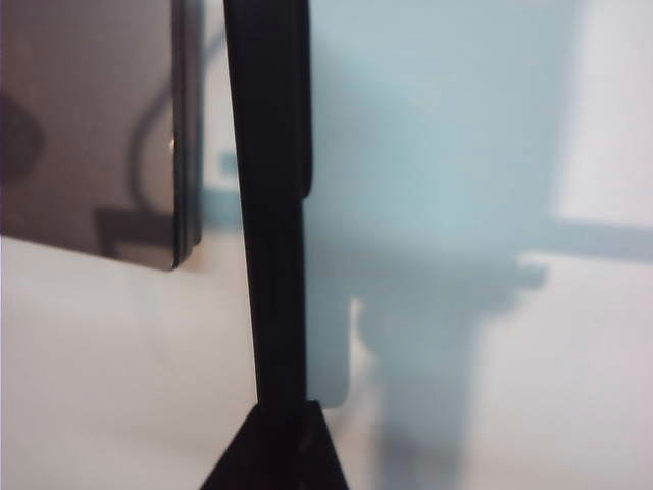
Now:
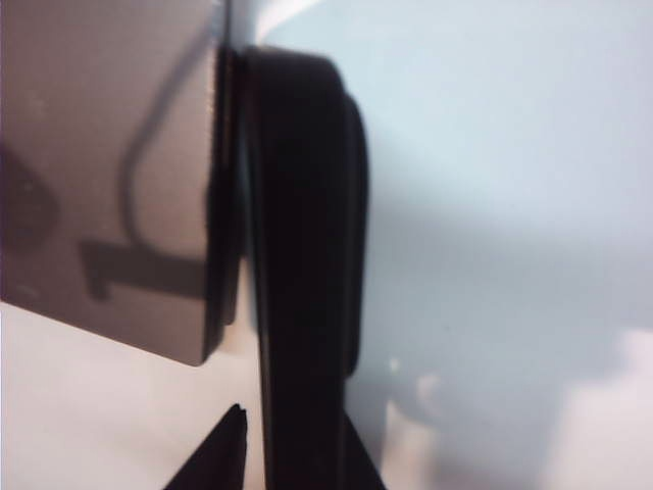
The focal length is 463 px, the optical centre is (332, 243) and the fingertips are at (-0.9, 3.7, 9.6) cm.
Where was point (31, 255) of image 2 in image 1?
[16, 185]
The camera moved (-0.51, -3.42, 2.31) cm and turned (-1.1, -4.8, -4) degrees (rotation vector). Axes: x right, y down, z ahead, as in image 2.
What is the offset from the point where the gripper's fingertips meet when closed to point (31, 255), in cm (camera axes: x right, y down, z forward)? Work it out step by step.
In image 1: (16, 185)
Lens distortion: small
Corrected for the turn = (16, 185) rotated by (1.1, 4.8, 4) degrees = (74, 160)
Parallax in y = 160 - 255 = -95 px
Pixels from centre = 160 - 243 = -83 px
Depth = (focal length × move down - pixels from centre × move ahead) / parallax = (463 × (-3.42) - (-83) × 2.31) / (-95) = (-1583.46 - (-191.73)) / (-95) = -1391.73 / (-95) = 14.6 cm
Right of the camera = (x - centre x) × depth / focal length = (31 - 332) × 14.6 / 463 = -9.5 cm
Down from the camera = (y - centre y) × depth / focal length = (255 - 243) × 14.6 / 463 = 0.4 cm
Offset = (right, down, depth) - fingertips = (-9.5, 0.4, 14.6) - (-0.9, 3.7, 9.6) = (-8.6, -3.3, 5.0) cm
Is that point where the fingertips would close? no
